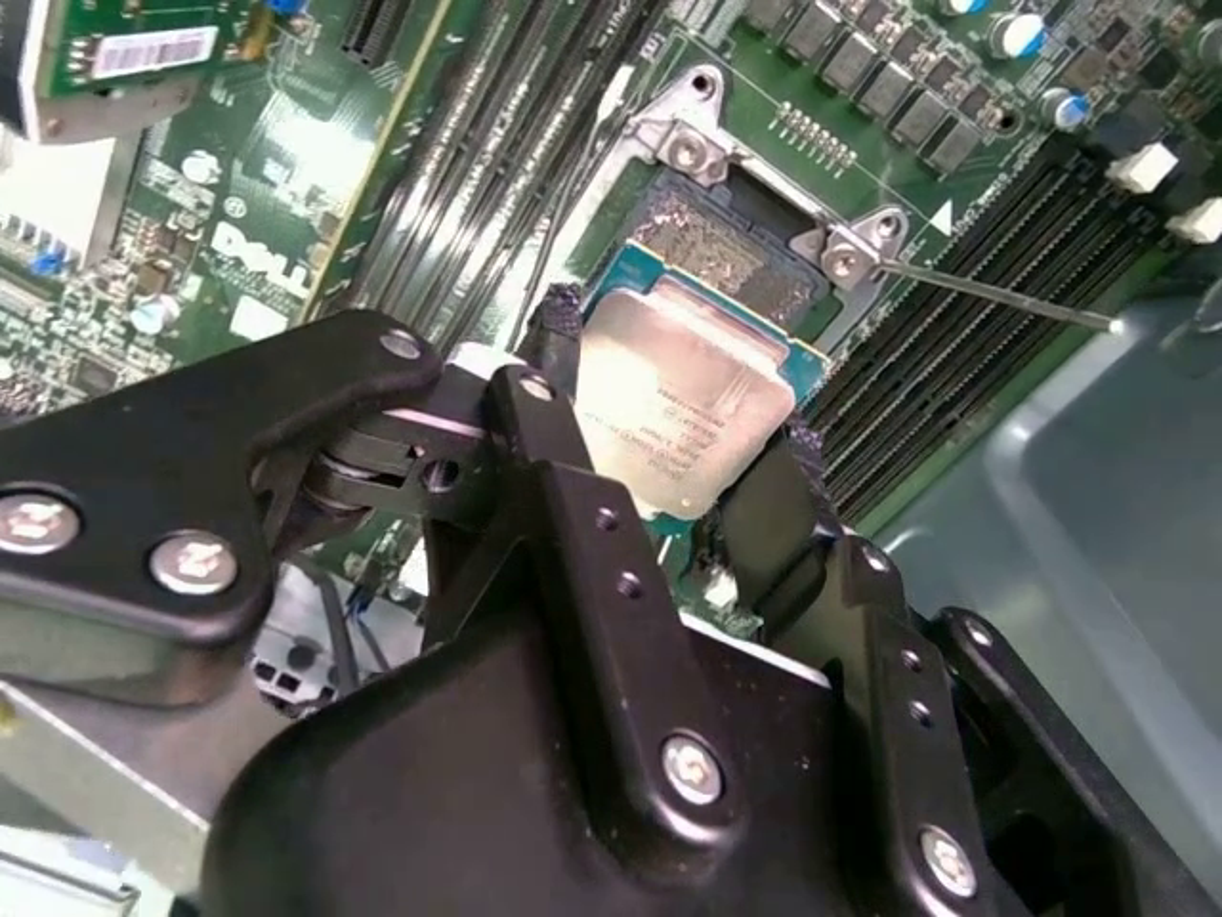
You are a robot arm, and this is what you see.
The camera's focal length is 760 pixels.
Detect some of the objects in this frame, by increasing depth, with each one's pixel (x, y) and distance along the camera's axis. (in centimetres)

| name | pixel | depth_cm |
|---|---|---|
| green circuit board | [104, 46] | 11.7 |
| metal CPU socket | [676, 394] | 14.2 |
| blue and silver capacitor | [1011, 35] | 15.3 |
| white plastic connector | [1144, 170] | 15.6 |
| blue and silver capacitor | [1064, 109] | 15.9 |
| white plastic connector | [1201, 224] | 16.0 |
| white plastic connector | [613, 94] | 17.1 |
| black memory slot | [1060, 232] | 17.8 |
| green computer motherboard | [422, 163] | 17.9 |
| metal CPU socket | [699, 235] | 18.3 |
| green circuit board | [252, 213] | 19.2 |
| blue and silver capacitor | [151, 316] | 20.3 |
| white plastic connector | [720, 591] | 22.6 |

